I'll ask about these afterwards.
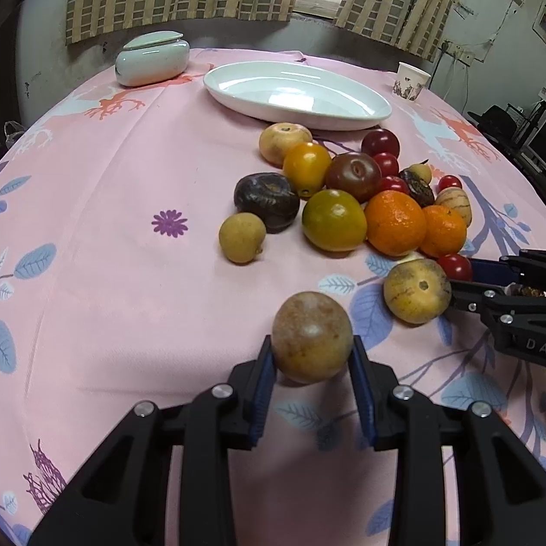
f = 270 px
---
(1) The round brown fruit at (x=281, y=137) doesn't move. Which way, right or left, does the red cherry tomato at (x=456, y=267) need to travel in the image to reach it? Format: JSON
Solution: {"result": "left"}
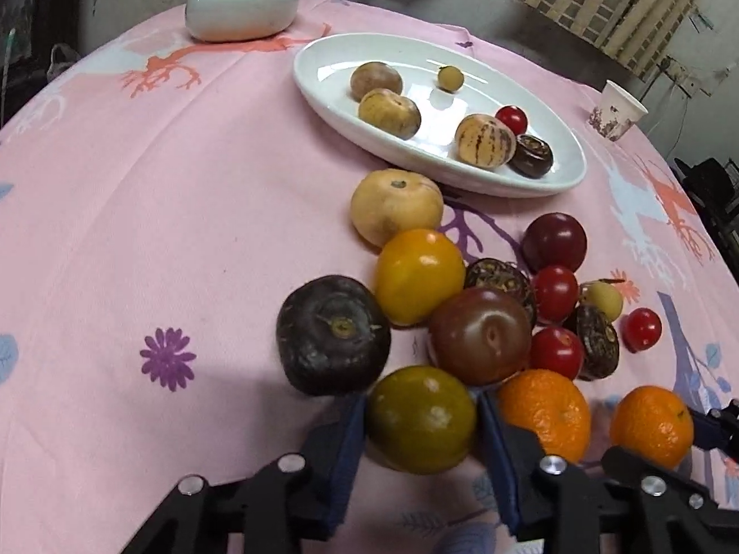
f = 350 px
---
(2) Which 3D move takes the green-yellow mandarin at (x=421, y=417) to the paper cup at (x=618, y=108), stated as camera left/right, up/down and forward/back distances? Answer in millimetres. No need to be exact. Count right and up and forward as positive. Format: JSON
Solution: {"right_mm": 268, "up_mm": 310, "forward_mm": 249}
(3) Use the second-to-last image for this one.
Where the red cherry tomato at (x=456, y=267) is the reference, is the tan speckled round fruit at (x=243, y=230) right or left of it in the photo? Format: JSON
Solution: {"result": "left"}
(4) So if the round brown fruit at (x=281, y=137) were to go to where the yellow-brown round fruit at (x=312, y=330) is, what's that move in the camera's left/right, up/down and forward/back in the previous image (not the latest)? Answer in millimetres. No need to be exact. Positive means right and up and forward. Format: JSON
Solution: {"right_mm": 25, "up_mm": -133, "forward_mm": -97}
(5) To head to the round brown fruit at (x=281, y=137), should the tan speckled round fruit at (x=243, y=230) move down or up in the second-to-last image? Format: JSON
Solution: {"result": "up"}
